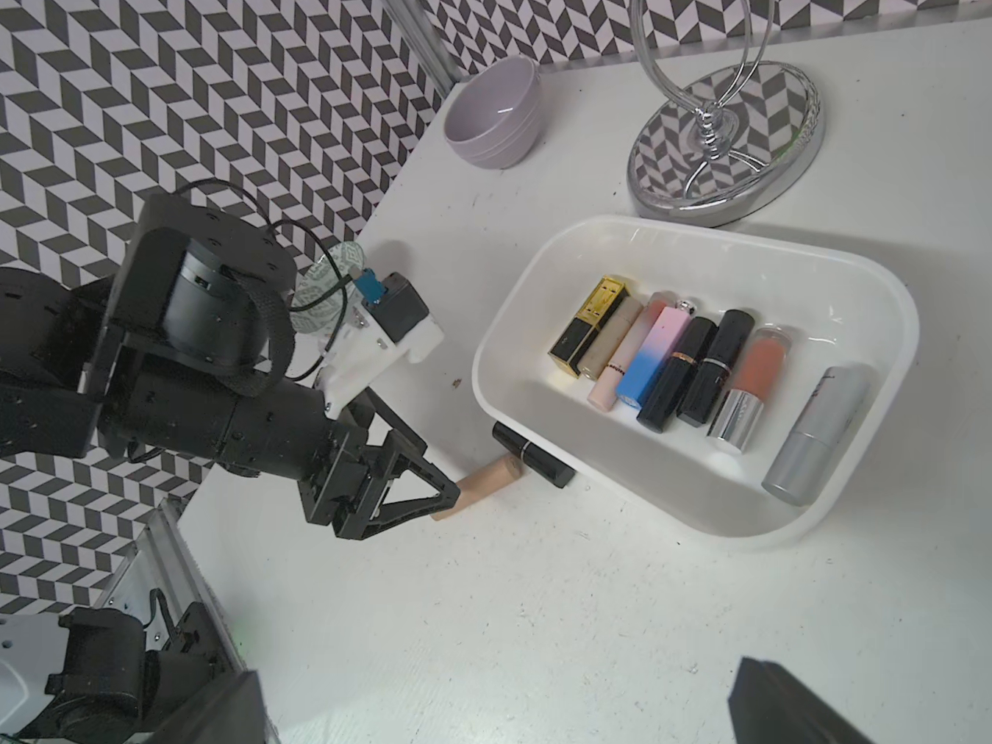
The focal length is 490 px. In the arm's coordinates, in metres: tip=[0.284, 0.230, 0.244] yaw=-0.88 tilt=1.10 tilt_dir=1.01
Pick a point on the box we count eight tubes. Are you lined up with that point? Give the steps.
Box we count eight tubes: pixel (737, 486)
Spot straight below the gripper: (694, 719)
Offset right in the image: about 0.051 m
Offset up in the image: about 0.115 m
Image right, in the arm's axes = (cos(yaw), sin(yaw)) = (cos(-0.88), sin(-0.88)) = (0.637, -0.771)
Image up, in the arm's axes = (-sin(yaw), cos(yaw)) = (0.771, 0.637)
Move = offset right * image right + offset up * image up = 0.051 * (0.637, -0.771) + 0.115 * (0.771, 0.637) = (0.121, 0.034) m
Target = tip + move = (0.284, 0.230) + (0.121, 0.034) = (0.405, 0.264) m
Length of the move = sqrt(0.121^2 + 0.034^2) = 0.126 m
Lined up (within 0.02 m)? 0.126 >= 0.02, so no
